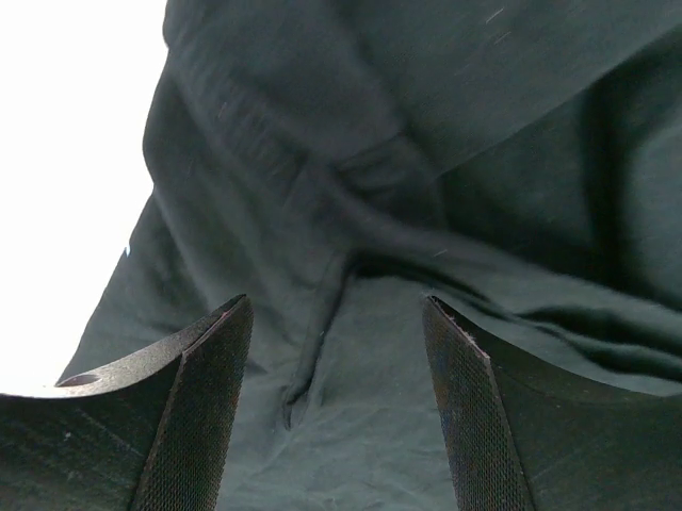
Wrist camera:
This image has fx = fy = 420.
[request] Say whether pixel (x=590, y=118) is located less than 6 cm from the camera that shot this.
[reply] Nope.
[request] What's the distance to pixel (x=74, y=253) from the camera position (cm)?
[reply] 20.2 cm.
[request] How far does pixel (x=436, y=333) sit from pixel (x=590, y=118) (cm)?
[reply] 8.0 cm.
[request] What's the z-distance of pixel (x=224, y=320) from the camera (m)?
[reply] 0.118 m.
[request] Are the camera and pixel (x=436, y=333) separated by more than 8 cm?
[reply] Yep.
